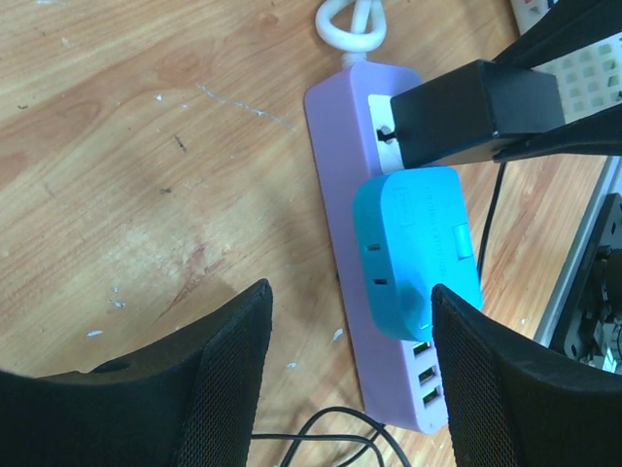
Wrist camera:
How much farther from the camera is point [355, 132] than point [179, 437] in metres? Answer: 0.096 metres farther.
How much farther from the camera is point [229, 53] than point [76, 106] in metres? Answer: 0.032 metres farther.
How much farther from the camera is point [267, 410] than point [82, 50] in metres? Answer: 0.024 metres farther.
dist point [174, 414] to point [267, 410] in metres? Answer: That's roughly 0.103 metres.
